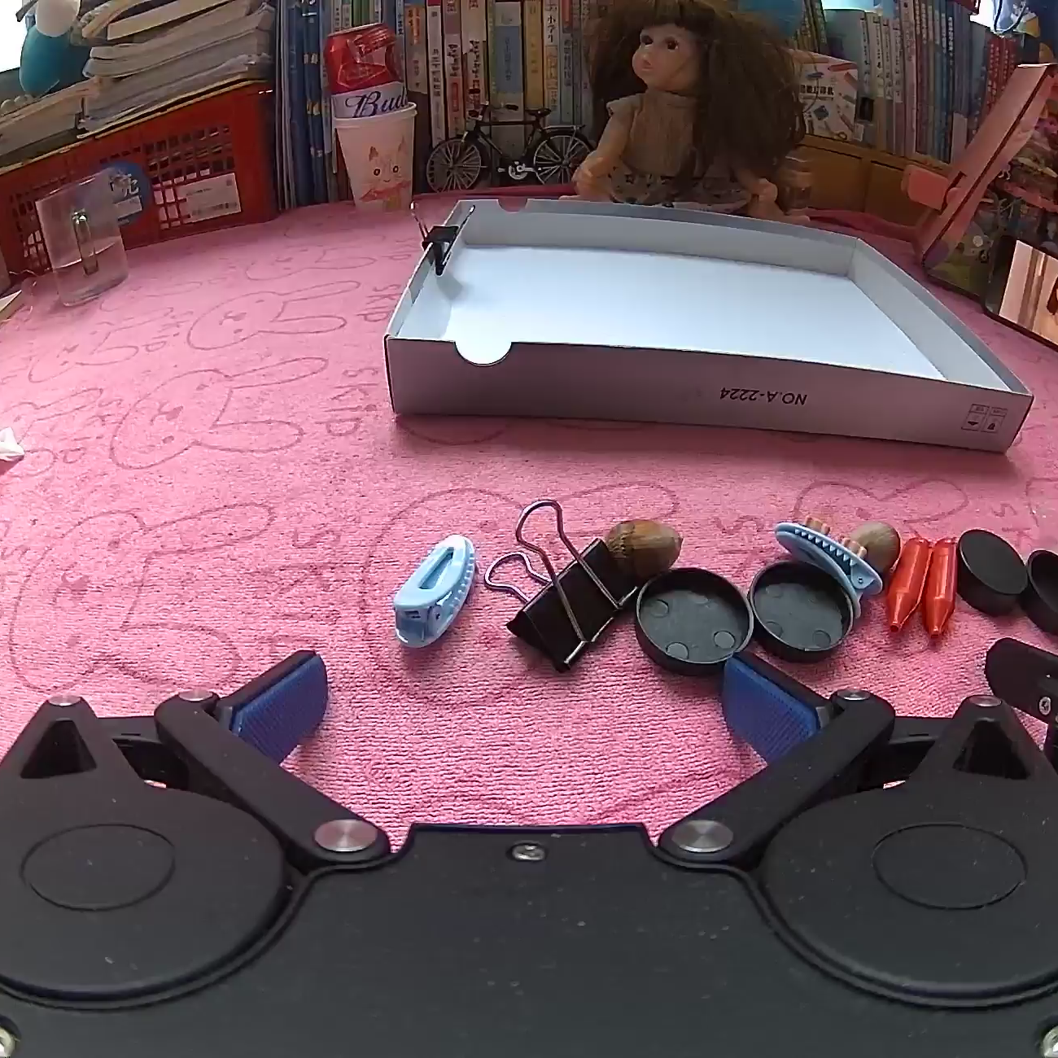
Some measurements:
**Question:** If this photo were flipped top-to-bottom, would the black cap @ <692, 619> be to the right or left of the blue hair clip @ <432, 588>?
**Answer:** right

**Question:** Starting above the black cap @ <692, 619>, does the gripper need to move left in the image to reach the blue hair clip @ <432, 588>?
**Answer:** yes

